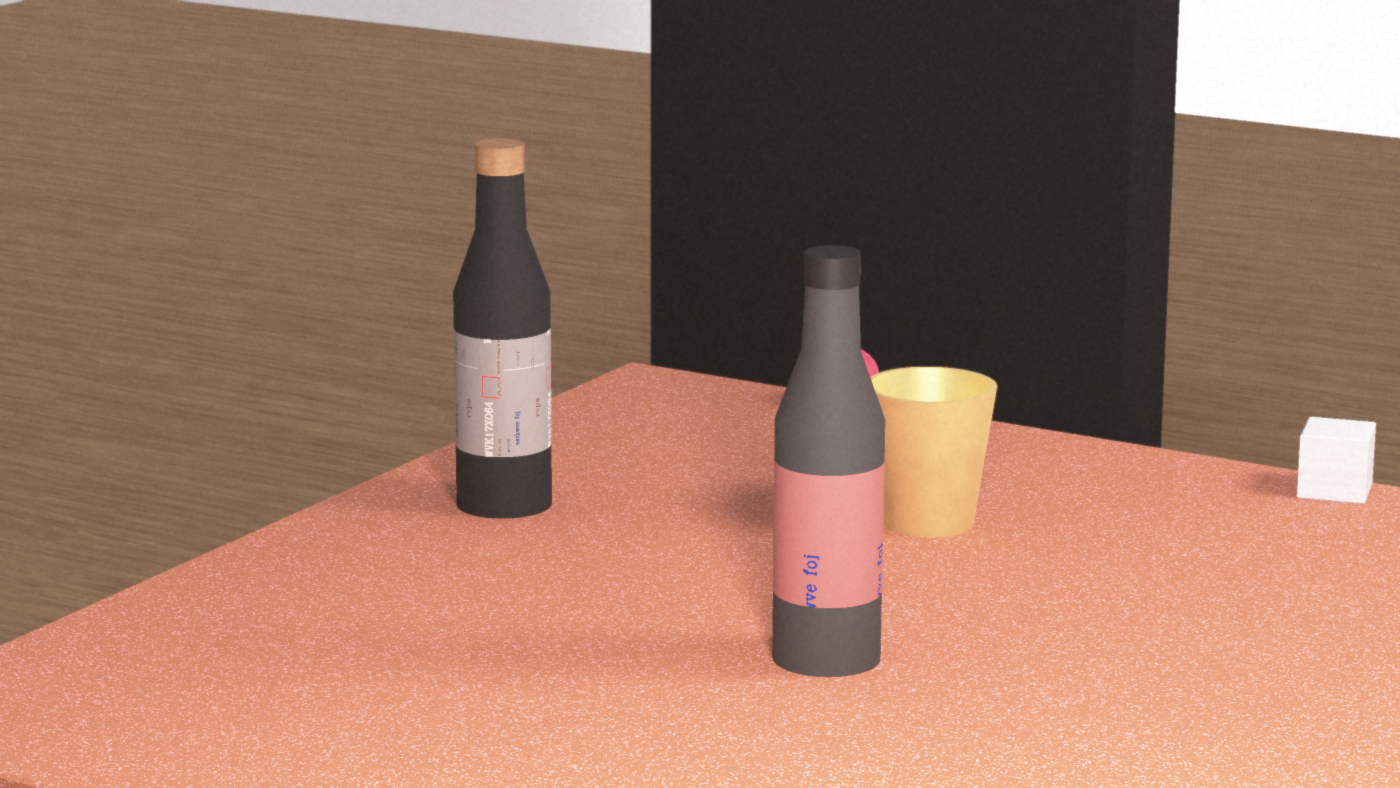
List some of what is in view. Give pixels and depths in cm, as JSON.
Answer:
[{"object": "bottle", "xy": [829, 485], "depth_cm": 185.4}]

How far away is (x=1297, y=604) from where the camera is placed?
200.1cm

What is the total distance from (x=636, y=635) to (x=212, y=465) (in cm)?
273.4

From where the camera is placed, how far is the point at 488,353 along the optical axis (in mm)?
2118

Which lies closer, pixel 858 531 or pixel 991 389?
pixel 858 531

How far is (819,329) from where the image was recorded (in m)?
1.847

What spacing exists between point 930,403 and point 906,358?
2.596 metres

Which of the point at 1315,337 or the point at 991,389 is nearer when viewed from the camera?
the point at 991,389

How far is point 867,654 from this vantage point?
189.1 cm

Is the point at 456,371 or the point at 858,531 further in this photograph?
the point at 456,371

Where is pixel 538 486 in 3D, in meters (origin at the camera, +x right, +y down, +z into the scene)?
(-0.100, 0.058, 2.152)

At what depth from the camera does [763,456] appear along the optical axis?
2.274 m

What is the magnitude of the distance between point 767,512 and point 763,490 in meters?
0.045

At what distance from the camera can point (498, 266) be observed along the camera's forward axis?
210.9 cm

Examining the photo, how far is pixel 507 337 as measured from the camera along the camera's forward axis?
2.114m

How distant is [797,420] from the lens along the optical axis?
1.853m

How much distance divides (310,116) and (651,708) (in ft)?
16.656

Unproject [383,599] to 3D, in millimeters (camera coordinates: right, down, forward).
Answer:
(-183, 119, 2003)
